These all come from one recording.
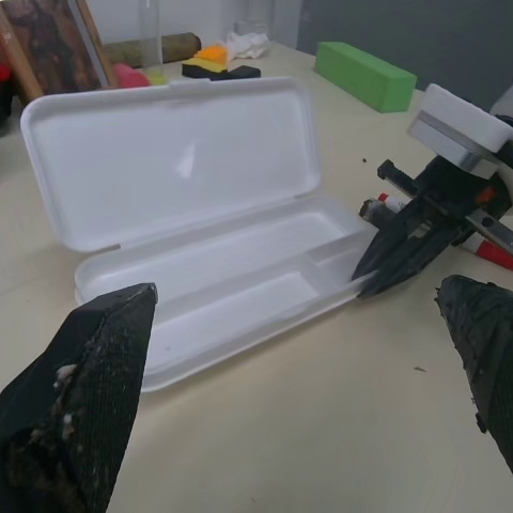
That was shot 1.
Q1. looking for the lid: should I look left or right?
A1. left

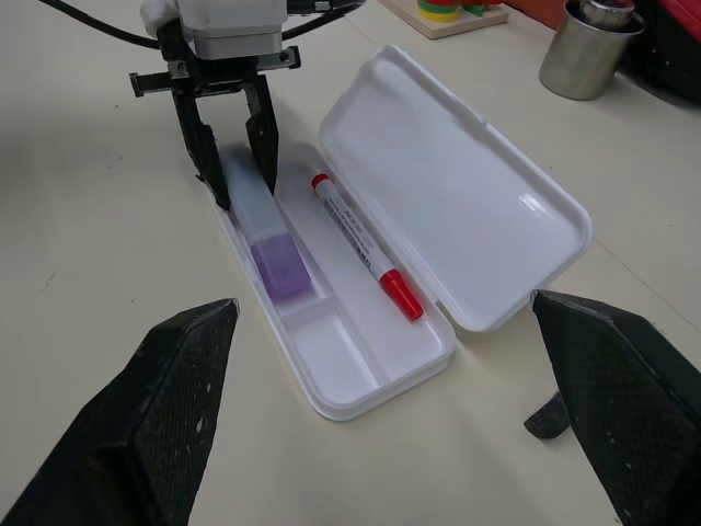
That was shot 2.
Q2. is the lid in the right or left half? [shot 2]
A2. right

